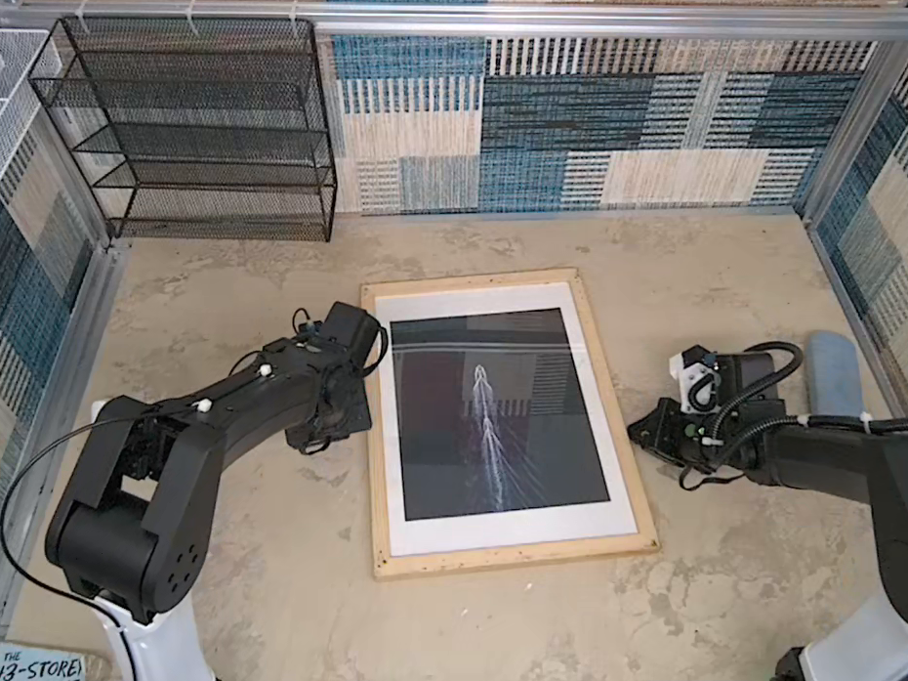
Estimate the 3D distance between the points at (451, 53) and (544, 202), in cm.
33.4
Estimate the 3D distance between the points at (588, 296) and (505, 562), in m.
0.426
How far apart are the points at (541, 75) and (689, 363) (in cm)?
46.2
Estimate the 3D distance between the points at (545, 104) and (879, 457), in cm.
73.2
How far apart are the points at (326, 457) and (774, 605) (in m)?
0.560
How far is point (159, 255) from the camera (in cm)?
120.8
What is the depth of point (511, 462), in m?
0.942
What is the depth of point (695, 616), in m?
0.837
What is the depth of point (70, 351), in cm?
113.9
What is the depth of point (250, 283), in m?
1.160
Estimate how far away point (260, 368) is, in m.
0.653
